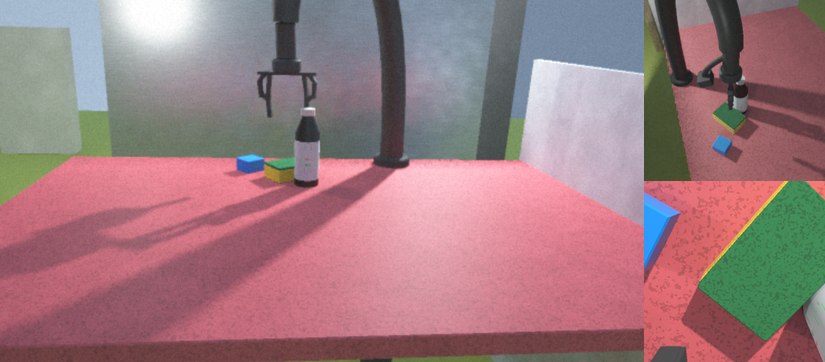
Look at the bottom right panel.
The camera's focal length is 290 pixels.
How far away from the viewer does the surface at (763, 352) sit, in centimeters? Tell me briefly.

Relative to the camera, the surface at (763, 352) sits at a depth of 25.2 centimeters.

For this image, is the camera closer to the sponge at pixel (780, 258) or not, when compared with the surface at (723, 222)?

yes

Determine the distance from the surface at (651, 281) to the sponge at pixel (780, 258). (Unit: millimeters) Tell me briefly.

From the surface at (651, 281) to the sponge at pixel (780, 258) it is 108 millimeters.

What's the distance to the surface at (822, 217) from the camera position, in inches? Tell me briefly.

From where the picture was taken, the surface at (822, 217) is about 7.2 inches away.

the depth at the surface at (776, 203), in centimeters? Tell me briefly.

Along the camera's viewing axis, the surface at (776, 203) is 18.2 centimeters out.

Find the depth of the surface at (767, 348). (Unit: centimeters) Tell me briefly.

The camera is separated from the surface at (767, 348) by 25.0 centimeters.

